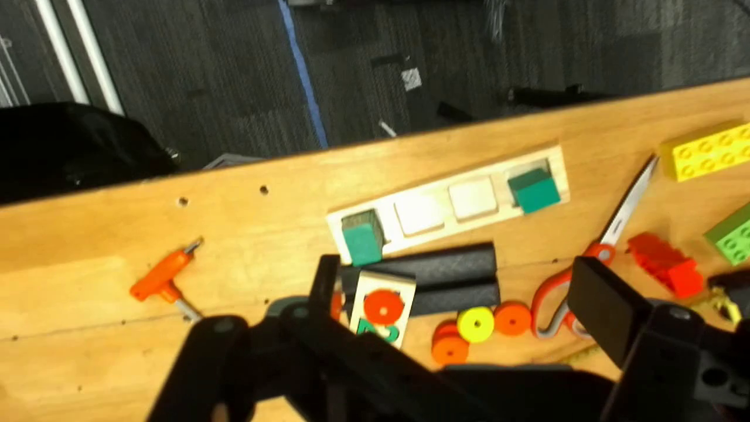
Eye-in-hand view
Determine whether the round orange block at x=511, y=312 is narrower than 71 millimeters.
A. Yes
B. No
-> A
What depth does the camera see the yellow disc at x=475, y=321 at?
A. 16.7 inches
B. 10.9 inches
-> A
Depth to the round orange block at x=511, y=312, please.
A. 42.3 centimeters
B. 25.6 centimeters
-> A
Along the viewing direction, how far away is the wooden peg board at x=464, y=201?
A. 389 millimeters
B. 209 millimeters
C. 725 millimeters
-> A
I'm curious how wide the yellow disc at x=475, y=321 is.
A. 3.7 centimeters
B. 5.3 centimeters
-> A
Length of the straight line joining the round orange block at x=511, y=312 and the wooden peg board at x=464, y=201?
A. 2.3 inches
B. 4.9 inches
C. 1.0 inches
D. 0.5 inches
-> B
